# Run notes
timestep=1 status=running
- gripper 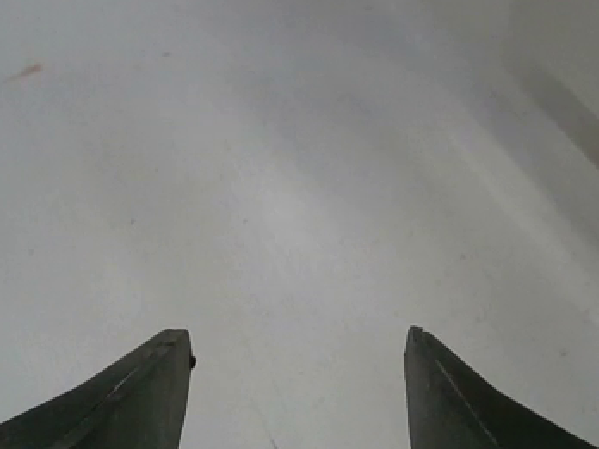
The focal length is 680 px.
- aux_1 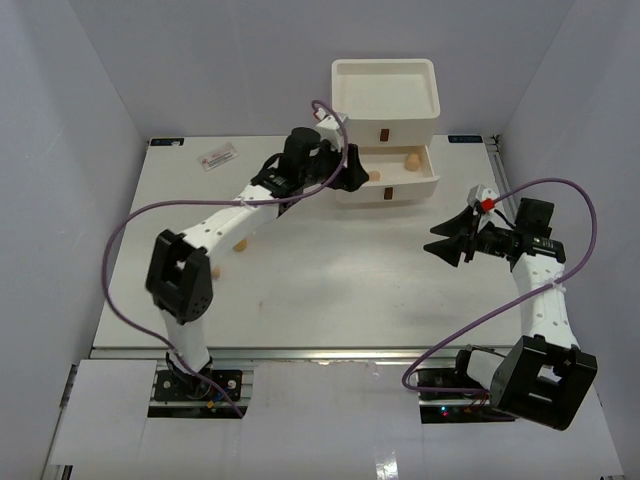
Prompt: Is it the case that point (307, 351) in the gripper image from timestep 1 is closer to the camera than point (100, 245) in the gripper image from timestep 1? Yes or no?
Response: yes

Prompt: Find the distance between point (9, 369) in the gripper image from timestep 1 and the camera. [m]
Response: approx. 0.384 m

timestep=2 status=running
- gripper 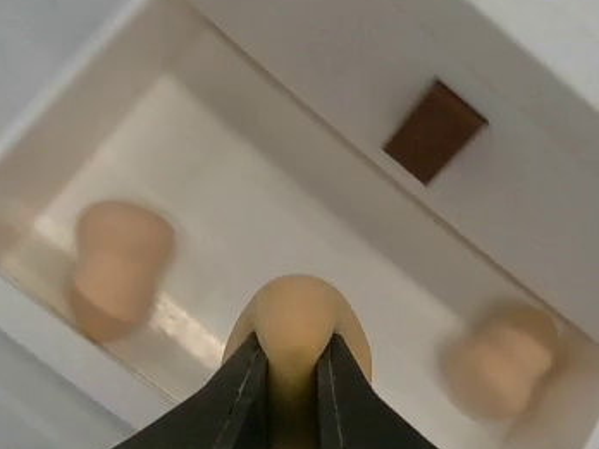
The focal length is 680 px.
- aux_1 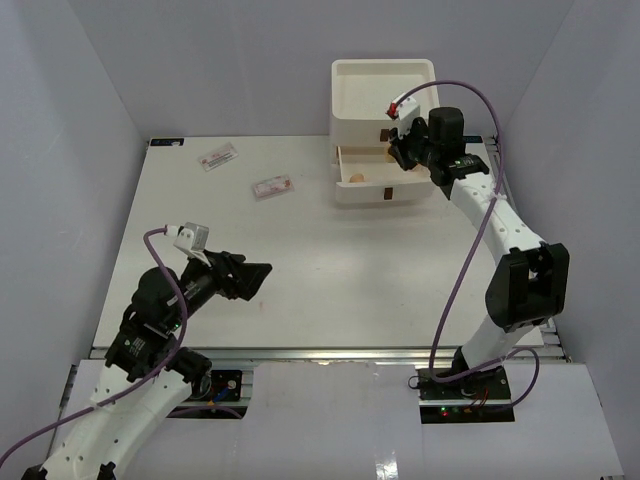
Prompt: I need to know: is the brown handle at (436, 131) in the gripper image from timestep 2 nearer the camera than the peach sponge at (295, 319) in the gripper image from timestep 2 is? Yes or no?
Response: no

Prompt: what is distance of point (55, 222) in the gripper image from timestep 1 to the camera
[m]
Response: approx. 0.436 m

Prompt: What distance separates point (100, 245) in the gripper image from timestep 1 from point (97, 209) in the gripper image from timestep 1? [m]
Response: approx. 0.028 m

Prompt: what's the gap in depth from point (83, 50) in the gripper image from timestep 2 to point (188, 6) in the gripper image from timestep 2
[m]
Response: approx. 0.044 m

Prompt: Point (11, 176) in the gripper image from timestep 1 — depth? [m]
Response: approx. 0.463 m

